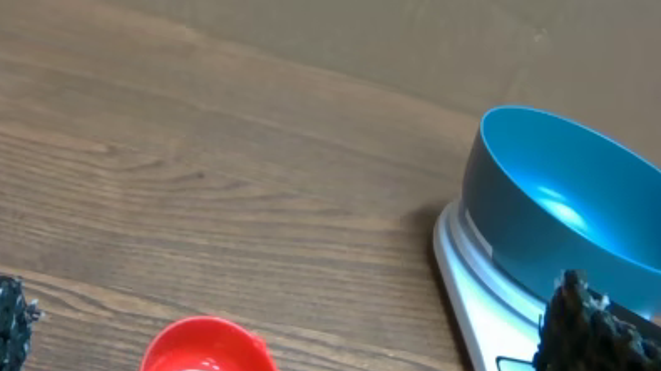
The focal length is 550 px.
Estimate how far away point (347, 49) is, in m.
0.622
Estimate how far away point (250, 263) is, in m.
0.335
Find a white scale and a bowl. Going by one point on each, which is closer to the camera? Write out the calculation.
White scale: pixel (499, 310), depth: about 33.6 cm
Bowl: pixel (573, 204), depth: about 42.7 cm
Comparison: 33.6 < 42.7
Closer: white scale
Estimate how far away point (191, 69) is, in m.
0.519
